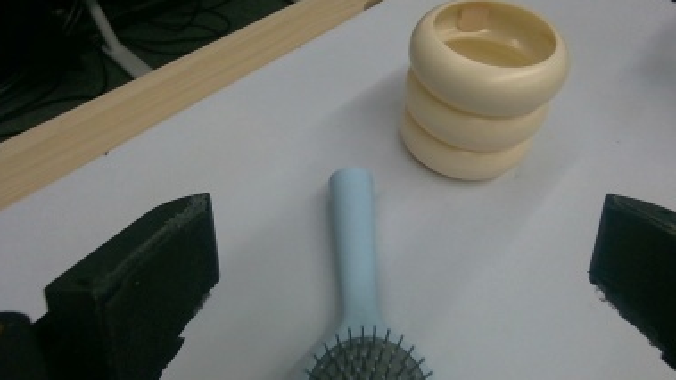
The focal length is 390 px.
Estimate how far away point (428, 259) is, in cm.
25.8
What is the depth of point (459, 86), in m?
0.229
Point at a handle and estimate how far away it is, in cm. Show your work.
Position in the image: (352, 186)
Endpoints: (350, 168), (360, 325)
Apparent size = √((360 − 350)² + (325 − 168)²) = 157 px
Physical size ≈ 10.2 cm
Depth = focal length × physical size / apparent size = 390 × 10.2 / 157 = 25.3 cm
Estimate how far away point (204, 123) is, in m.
0.322
